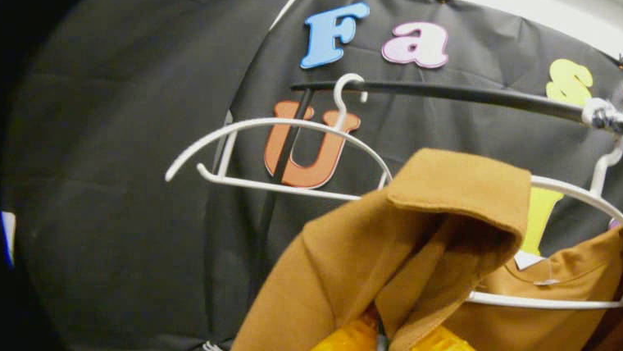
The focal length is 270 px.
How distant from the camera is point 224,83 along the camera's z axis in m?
0.803

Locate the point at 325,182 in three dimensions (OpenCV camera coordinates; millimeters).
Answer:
(40, 22, 732)

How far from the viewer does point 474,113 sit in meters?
0.590

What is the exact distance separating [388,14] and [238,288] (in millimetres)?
1241

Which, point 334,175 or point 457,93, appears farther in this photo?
point 334,175

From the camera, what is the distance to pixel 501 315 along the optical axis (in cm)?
10.6

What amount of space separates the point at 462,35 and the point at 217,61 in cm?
79.7

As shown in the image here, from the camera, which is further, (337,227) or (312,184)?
(312,184)

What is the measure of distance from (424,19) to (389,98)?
0.379m

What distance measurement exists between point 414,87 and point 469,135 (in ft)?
1.563

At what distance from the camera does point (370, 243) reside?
112 millimetres

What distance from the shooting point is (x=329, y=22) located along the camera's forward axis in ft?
2.651

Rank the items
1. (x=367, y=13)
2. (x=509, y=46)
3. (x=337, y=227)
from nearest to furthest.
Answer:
(x=337, y=227) < (x=509, y=46) < (x=367, y=13)

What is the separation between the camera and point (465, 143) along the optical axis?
59.5 centimetres

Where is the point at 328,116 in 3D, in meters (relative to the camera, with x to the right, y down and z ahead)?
(0.043, -0.198, 0.759)

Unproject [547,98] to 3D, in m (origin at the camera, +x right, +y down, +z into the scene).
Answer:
(0.169, -0.073, 0.129)

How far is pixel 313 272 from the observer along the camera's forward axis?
12.3cm

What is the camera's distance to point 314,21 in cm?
83.6

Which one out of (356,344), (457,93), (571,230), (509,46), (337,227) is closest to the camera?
(356,344)

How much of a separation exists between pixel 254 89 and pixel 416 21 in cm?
60.7

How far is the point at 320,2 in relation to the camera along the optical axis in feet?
2.802

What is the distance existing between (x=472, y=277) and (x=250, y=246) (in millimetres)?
864

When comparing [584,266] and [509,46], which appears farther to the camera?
[509,46]
